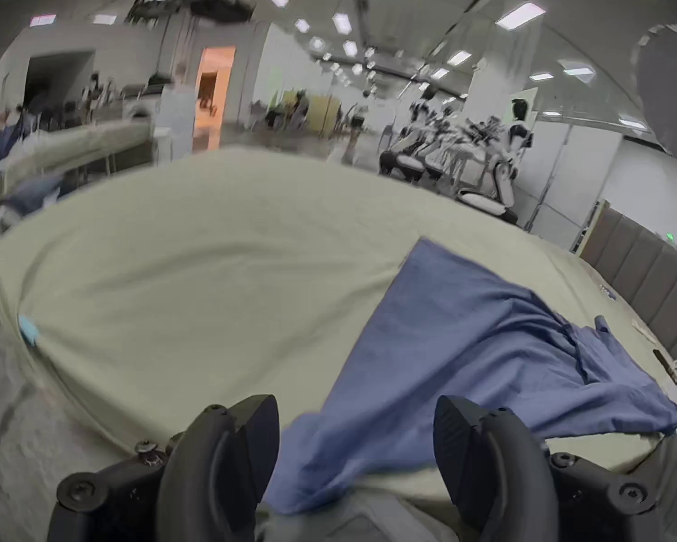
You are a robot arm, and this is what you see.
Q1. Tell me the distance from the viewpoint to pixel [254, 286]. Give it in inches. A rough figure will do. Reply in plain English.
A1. The camera sees pixel [254, 286] at a depth of 11 inches.

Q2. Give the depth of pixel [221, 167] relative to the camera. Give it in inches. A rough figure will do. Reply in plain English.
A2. The depth of pixel [221, 167] is 28 inches.

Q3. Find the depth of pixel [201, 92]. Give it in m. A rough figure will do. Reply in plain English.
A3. Pixel [201, 92] has a depth from the camera of 5.74 meters.

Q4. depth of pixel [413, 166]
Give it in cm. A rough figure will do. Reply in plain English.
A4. Looking through the camera, pixel [413, 166] is about 362 centimeters away.

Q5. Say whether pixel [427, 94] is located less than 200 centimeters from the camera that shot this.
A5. Nope

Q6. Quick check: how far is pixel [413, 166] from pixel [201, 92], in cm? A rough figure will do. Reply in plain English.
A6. The estimated distance from pixel [201, 92] to pixel [413, 166] is 662 centimeters.

